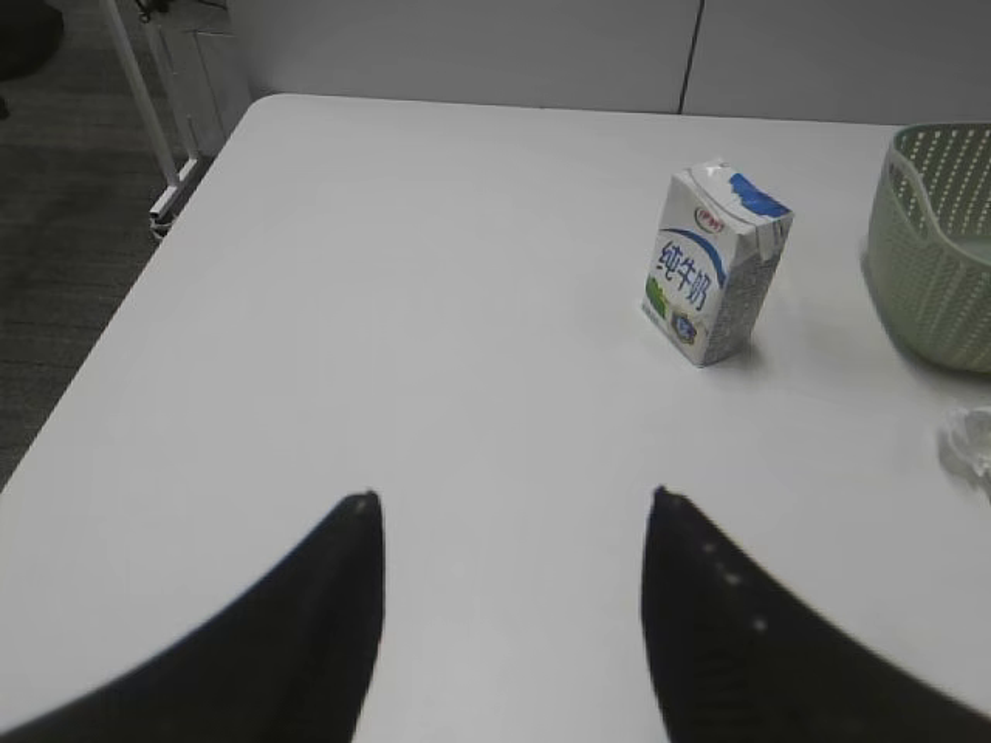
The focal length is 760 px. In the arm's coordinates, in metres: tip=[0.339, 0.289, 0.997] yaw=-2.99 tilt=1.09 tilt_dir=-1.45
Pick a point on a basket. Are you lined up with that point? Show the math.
Basket: at (937, 248)
Spot straight below the gripper: below the image
Gap right in the image ~ 0.250 m
Gap up in the image ~ 0.276 m
Image right, in the arm's axes = (cos(yaw), sin(yaw)) = (cos(-2.99), sin(-2.99)) = (-0.989, -0.151)
Image up, in the arm's axes = (-sin(yaw), cos(yaw)) = (0.151, -0.989)
Move = gap right * image right + gap up * image up = 0.250 * (-0.989, -0.151) + 0.276 * (0.151, -0.989) = (-0.206, -0.311) m
Target = tip + move = (0.339, 0.289) + (-0.206, -0.311) = (0.133, -0.022) m
Length of the move = sqrt((-0.206)**2 + (-0.311)**2) = 0.373 m
Lined up (within 0.02 m)? 0.373 >= 0.02, so no
